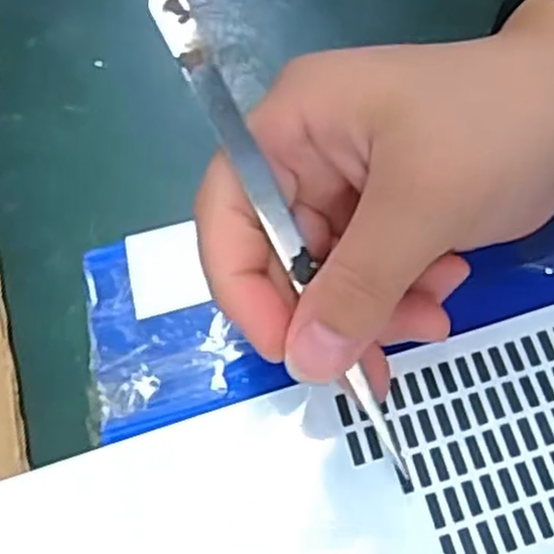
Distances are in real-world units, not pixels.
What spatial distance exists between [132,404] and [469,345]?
0.099 metres

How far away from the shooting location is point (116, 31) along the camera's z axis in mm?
301

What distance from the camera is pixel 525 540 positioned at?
0.630 ft

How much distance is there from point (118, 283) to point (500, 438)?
0.409ft

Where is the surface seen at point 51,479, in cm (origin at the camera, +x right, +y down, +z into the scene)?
(-6.0, 5.5, 21.8)

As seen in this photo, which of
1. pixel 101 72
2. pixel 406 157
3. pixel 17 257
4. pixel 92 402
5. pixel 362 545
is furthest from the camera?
pixel 101 72

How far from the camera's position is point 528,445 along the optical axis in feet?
0.662

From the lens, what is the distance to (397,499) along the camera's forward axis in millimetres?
202

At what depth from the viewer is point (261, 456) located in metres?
0.212

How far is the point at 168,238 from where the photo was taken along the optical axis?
24.9cm

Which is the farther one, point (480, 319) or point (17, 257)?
point (17, 257)

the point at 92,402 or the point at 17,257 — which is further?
the point at 17,257

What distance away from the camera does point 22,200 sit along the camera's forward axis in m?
0.269

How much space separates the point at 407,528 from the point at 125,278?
0.114 metres

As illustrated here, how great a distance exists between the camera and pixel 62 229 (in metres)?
0.262

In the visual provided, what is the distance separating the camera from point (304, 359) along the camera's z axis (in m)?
0.179

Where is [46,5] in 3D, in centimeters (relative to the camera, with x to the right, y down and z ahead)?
(-9.2, -11.0, 31.2)

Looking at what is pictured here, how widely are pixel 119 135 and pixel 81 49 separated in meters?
0.047

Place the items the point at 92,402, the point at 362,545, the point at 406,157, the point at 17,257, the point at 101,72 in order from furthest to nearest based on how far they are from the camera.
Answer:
the point at 101,72 > the point at 17,257 > the point at 92,402 > the point at 362,545 > the point at 406,157

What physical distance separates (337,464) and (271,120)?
95 millimetres

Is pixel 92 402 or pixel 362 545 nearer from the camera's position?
pixel 362 545

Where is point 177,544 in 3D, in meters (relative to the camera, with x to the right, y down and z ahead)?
(-0.025, 0.070, 0.208)

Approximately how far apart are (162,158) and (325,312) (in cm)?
11.7
